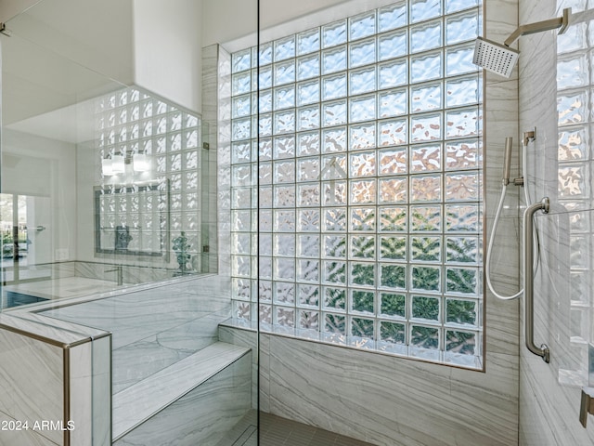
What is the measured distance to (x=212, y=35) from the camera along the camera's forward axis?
1173 mm

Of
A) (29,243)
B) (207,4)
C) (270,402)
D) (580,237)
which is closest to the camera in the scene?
(580,237)

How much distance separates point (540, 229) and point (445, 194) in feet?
1.83

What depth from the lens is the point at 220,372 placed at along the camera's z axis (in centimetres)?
109

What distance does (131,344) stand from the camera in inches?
37.8

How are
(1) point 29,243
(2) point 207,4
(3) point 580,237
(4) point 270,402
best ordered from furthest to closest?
1. (4) point 270,402
2. (1) point 29,243
3. (2) point 207,4
4. (3) point 580,237

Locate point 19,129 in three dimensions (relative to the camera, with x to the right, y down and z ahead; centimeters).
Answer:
(-143, -48, 147)

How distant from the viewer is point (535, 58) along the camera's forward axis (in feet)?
3.53

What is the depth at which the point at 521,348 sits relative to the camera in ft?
4.21

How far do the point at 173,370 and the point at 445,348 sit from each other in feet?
4.47

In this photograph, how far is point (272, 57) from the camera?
2.00 m

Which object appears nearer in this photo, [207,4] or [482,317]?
[207,4]

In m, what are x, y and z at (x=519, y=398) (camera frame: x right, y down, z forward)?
(1.01, 0.79, 1.29)

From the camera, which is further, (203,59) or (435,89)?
(435,89)

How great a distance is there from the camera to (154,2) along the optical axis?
1.16 m

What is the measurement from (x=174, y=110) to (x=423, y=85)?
1328mm

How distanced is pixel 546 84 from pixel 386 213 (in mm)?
892

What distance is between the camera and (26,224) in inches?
56.4

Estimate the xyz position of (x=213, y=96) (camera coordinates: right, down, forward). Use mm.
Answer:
(-342, -522, 1172)

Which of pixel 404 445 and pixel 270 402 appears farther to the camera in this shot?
pixel 270 402

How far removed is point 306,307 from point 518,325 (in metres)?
1.12

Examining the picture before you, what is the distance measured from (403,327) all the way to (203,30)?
178cm

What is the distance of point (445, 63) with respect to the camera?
155 cm
